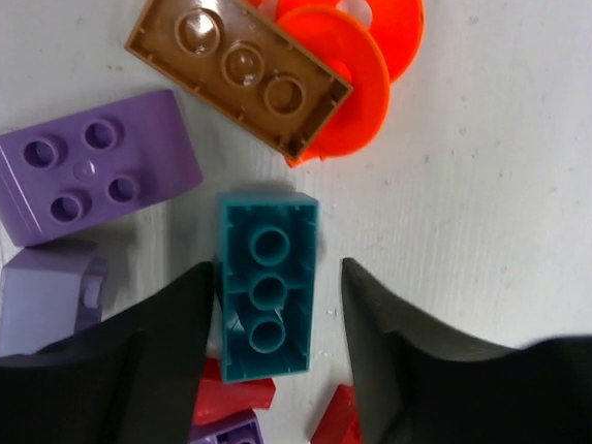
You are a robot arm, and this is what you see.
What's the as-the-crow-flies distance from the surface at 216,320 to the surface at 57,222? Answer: 66 mm.
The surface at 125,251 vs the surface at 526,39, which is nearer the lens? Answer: The surface at 125,251.
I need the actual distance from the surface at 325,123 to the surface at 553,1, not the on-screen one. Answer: 121 mm.
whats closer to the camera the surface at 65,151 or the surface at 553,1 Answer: The surface at 65,151.
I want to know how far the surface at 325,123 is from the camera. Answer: 131 mm.
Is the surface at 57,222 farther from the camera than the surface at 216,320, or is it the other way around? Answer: The surface at 216,320.
